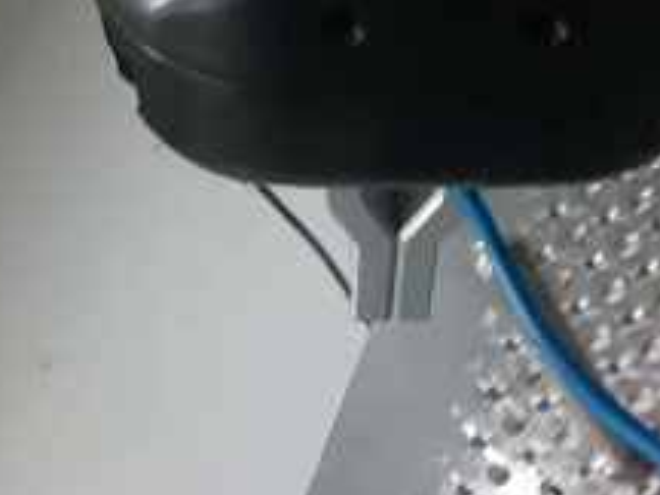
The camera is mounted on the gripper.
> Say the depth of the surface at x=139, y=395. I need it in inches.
Depth: 51.3in.
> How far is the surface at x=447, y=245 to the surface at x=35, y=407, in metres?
I get 1.131m.
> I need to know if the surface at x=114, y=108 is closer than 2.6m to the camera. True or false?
true
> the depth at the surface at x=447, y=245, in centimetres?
The depth is 39.0cm.
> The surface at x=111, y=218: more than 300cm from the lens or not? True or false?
false
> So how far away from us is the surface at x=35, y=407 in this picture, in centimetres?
Close to 138.0cm.
